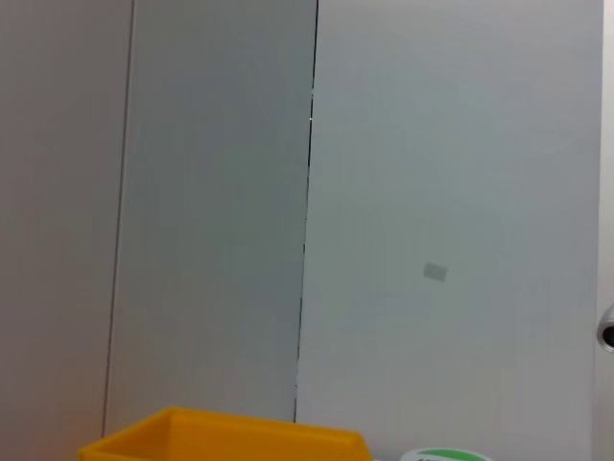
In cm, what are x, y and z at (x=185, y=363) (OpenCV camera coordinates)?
(-12.3, 13.9, 62.6)

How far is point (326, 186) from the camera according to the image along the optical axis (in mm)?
883

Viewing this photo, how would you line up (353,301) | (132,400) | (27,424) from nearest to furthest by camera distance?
(27,424), (132,400), (353,301)

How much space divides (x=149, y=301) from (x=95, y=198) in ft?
0.396

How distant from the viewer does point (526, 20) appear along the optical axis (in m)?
0.798

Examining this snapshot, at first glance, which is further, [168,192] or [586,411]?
[586,411]

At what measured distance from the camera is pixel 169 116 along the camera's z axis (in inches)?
23.07

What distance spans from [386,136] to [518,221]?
0.219 meters

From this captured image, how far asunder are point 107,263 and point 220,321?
20.2cm

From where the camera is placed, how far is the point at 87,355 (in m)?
0.497

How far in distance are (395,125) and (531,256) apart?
0.263 meters

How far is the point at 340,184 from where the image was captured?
876 mm

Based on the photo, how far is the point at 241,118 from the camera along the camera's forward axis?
71.3cm

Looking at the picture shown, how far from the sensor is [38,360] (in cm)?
45.1

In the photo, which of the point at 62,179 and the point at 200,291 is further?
the point at 200,291

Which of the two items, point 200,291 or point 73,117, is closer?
point 73,117

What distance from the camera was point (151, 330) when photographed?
0.571 m

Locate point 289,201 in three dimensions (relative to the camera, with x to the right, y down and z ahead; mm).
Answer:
(-16, -46, 840)

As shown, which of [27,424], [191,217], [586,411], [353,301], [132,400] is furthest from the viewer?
[353,301]

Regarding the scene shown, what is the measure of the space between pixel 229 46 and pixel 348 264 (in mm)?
355

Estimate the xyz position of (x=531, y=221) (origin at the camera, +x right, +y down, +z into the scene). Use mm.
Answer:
(307, -16, 781)

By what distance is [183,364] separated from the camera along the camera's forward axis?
62.2 centimetres

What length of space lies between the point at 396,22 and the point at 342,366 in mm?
510
